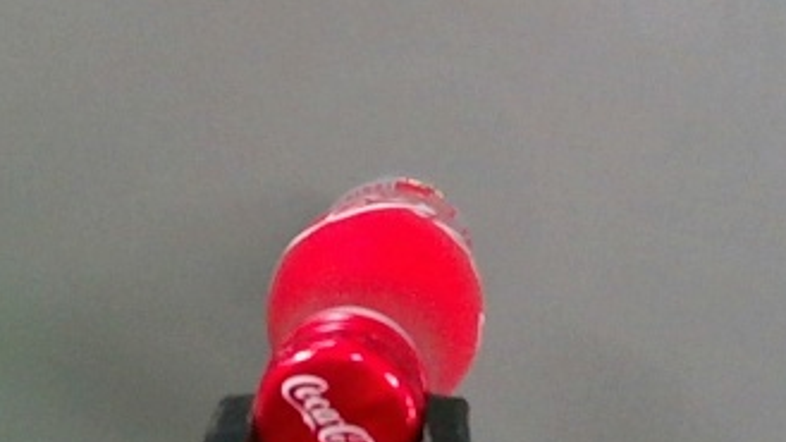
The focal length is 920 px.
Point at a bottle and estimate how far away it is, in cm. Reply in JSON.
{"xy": [369, 352], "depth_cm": 12.6}
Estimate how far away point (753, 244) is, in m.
0.421
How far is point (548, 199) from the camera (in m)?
0.426
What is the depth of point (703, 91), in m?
0.409
